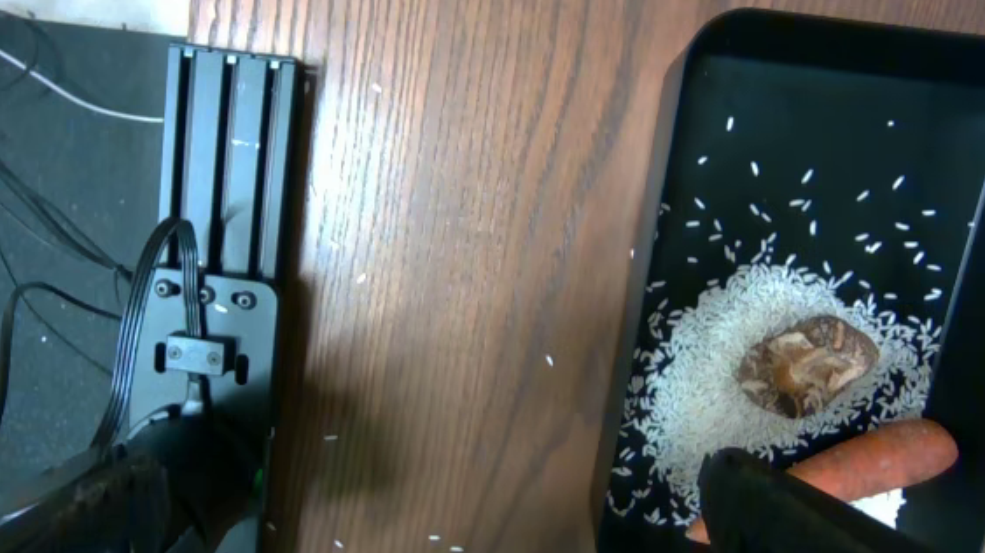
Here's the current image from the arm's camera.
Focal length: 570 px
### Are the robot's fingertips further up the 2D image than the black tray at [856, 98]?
no

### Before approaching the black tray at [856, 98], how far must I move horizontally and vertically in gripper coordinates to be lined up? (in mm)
right by 204 millimeters, up by 32 millimeters

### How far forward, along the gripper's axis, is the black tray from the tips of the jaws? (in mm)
213 millimeters

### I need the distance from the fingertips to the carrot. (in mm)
300 millimeters

